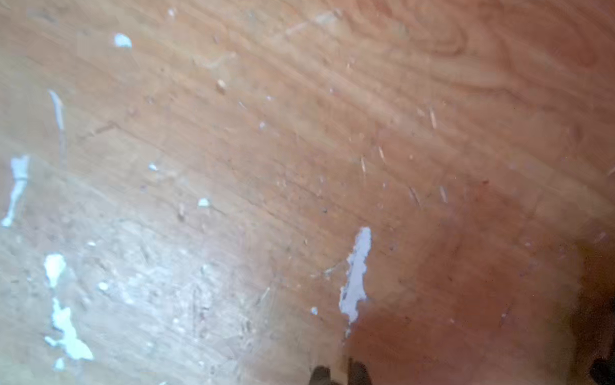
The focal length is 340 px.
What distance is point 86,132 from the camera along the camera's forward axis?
105 mm

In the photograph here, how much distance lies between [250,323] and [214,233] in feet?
0.094

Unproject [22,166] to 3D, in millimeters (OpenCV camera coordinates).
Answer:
(-82, -7, 108)

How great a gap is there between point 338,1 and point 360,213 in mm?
56

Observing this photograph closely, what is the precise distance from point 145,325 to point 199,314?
0.68 inches

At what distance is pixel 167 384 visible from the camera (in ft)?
0.373

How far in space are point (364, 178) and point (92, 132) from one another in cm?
8.0

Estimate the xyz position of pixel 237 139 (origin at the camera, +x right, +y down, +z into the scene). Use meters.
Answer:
(-0.020, -0.014, 0.101)

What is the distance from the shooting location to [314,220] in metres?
0.103

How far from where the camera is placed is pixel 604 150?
9.3cm

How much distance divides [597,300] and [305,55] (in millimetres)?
114

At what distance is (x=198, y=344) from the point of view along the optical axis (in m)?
0.111

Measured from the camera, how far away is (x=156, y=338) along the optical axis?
0.367 feet

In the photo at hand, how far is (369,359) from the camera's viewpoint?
107 mm

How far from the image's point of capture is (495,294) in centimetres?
10.1

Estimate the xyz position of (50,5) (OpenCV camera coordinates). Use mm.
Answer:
(-70, -48, 101)

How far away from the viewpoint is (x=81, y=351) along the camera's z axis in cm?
11.4
